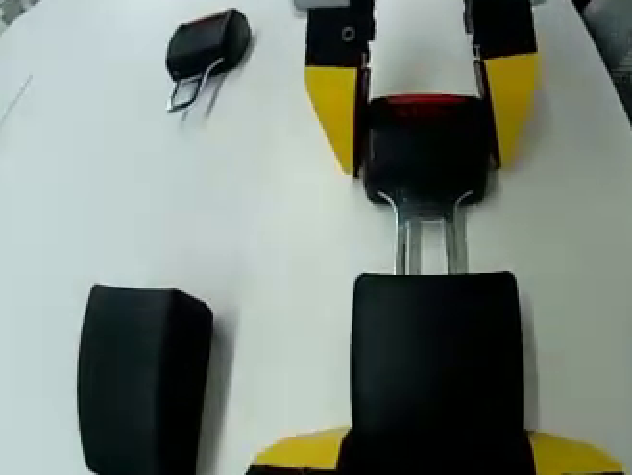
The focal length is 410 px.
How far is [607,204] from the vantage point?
0.142 meters

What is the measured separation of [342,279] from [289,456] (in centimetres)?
7.7

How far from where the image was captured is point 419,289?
11.5 cm

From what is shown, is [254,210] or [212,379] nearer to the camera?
[212,379]

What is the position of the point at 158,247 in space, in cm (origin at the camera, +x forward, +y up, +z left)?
(19.0, -0.4, 7.8)

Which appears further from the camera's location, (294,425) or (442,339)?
(294,425)

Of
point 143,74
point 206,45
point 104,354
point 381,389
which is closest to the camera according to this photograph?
point 381,389

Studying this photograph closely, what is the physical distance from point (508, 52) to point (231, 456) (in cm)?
18.1

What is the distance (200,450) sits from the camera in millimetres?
139

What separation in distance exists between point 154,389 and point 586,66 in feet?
0.877

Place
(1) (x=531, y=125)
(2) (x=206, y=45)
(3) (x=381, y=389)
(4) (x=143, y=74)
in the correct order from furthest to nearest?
1. (4) (x=143, y=74)
2. (2) (x=206, y=45)
3. (1) (x=531, y=125)
4. (3) (x=381, y=389)

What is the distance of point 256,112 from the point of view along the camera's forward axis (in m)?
0.219

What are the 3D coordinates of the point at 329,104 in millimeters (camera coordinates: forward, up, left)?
(156, 52, -4)

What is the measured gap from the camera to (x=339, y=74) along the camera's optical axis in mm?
149

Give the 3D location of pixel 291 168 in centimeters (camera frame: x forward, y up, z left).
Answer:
(19.2, 3.2, 1.3)

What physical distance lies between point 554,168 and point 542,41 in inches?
4.19

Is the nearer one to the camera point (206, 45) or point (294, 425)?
point (294, 425)

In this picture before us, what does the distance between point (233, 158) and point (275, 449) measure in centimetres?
14.6

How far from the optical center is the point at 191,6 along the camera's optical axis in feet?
1.075

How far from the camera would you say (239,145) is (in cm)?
20.9

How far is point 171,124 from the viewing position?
235 mm

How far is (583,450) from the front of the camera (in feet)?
0.250
